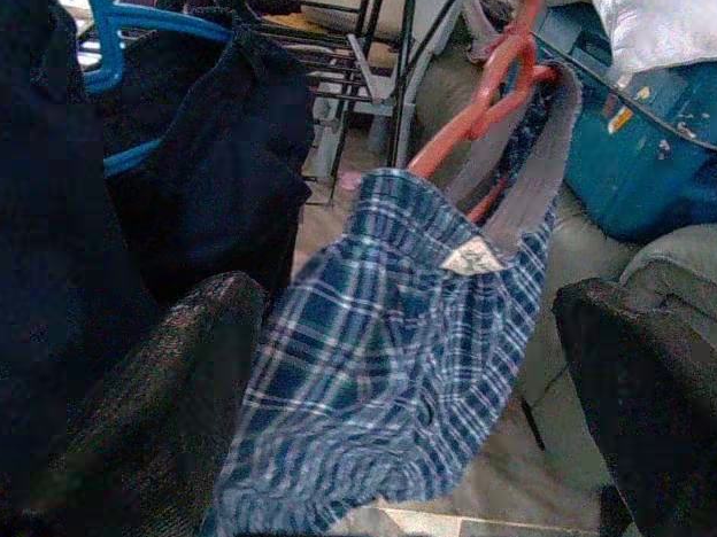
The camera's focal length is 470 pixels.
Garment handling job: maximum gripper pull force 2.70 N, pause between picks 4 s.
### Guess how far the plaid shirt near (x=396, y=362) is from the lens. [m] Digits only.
0.206

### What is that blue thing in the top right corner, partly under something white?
a blue plastic bin

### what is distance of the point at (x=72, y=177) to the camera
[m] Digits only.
0.180

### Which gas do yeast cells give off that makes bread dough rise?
carbon dioxide

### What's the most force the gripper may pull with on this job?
2.70 N

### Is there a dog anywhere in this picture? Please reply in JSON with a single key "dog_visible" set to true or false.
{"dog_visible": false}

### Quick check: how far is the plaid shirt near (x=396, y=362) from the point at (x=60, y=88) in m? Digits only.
0.171

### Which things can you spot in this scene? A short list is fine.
plaid garment, hangers, dark clothing, blue bin, metal rack, gripper fingers

